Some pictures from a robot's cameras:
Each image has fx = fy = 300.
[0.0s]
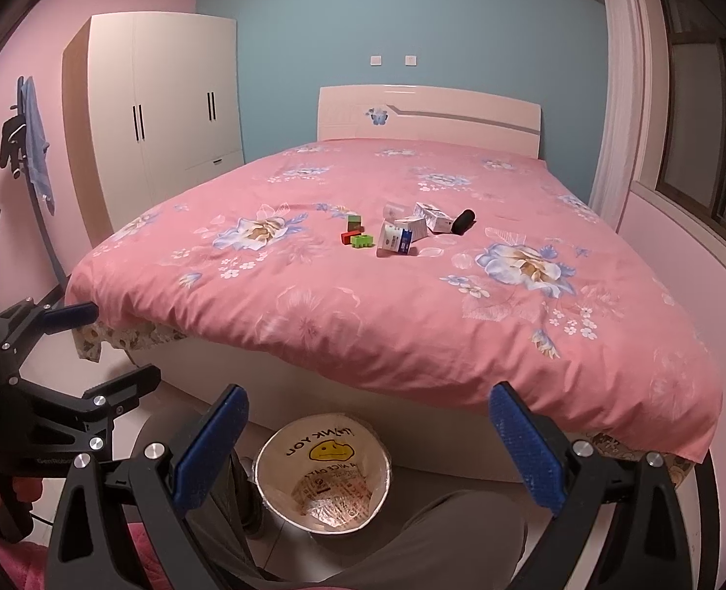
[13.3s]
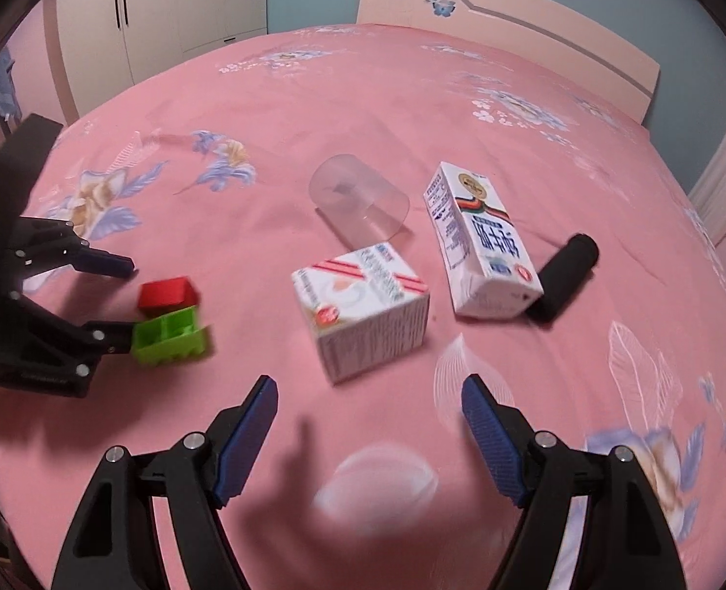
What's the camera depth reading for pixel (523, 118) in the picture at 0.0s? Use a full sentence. The distance from the camera to pixel (523, 118) in the picture at 0.0s is 172.5 cm.
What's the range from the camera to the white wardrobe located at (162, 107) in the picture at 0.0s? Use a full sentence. The white wardrobe located at (162, 107) in the picture at 0.0s appears at a camera distance of 152.8 cm.
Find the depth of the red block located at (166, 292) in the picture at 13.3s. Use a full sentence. The z-distance from the camera to the red block located at (166, 292) in the picture at 13.3s is 15.8 cm.
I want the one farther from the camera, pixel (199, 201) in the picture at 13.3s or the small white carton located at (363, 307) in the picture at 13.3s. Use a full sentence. Of pixel (199, 201) in the picture at 13.3s and the small white carton located at (363, 307) in the picture at 13.3s, the one farther from the camera is pixel (199, 201) in the picture at 13.3s.
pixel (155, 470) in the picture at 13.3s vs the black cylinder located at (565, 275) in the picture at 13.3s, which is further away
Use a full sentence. Of pixel (155, 470) in the picture at 13.3s and the black cylinder located at (565, 275) in the picture at 13.3s, the one farther from the camera is the black cylinder located at (565, 275) in the picture at 13.3s.
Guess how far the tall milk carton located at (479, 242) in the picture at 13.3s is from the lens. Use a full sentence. From the lens, the tall milk carton located at (479, 242) in the picture at 13.3s is about 16.7 cm away.
